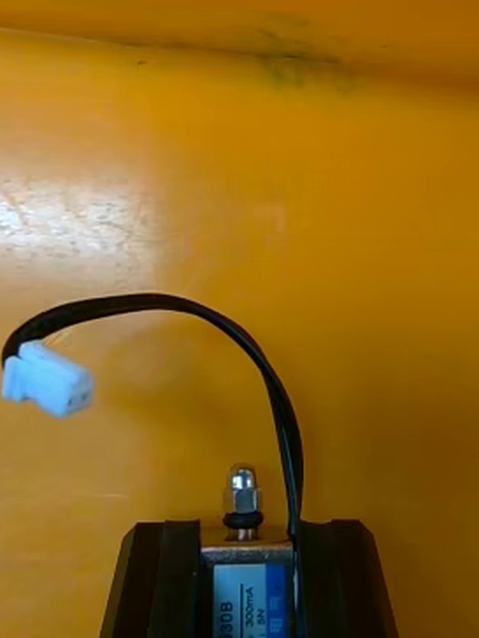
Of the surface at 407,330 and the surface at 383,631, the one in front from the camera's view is the surface at 383,631.
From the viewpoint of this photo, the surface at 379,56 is 12 centimeters away.
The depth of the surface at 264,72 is 12 centimeters.
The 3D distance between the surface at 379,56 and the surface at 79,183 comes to 6 centimeters.
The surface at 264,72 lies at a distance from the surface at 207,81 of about 1 centimeter.
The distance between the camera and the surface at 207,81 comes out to 12 centimeters.
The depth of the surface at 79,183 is 12 centimeters.
